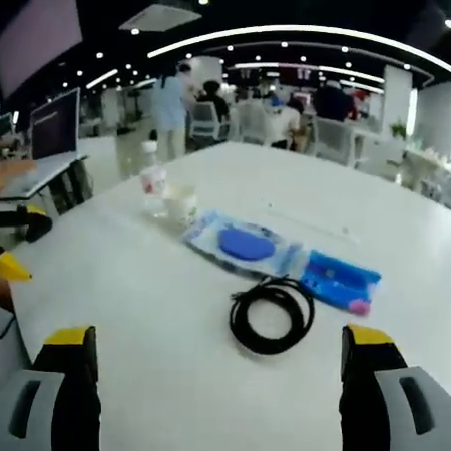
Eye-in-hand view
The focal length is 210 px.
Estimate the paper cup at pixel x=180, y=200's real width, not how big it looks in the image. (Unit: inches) Around 2.4 in across.
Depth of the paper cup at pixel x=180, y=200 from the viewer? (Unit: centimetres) I'd say 39.2 cm.
